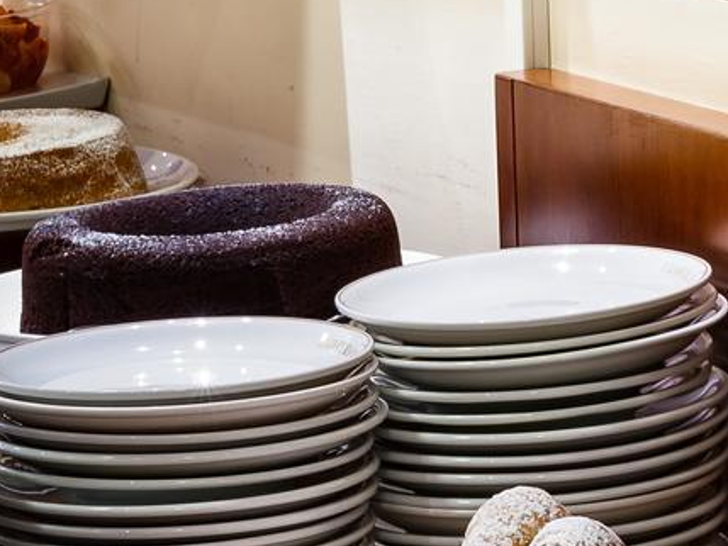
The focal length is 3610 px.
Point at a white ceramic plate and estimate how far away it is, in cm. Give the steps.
Pixel: (521, 294)
Opposite edges: (338, 307), (708, 277)
Span in pixels = √((708 - 338)² + (307 - 277)²) = 371 px
Physical span ≈ 21.6 cm
Distance = focal length × physical span / span in pixels = 3610 × 21.6 / 371 = 210.2 cm
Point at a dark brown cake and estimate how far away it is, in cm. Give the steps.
Pixel: (204, 256)
Opposite edges: (21, 277), (394, 233)
Span in pixels = √((394 - 21)² + (277 - 233)²) = 376 px
Physical span ≈ 22.0 cm
Distance = focal length × physical span / span in pixels = 3610 × 22.0 / 376 = 211.2 cm
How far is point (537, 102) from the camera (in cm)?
221.0
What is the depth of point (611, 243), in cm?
219.2
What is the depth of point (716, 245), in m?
2.096
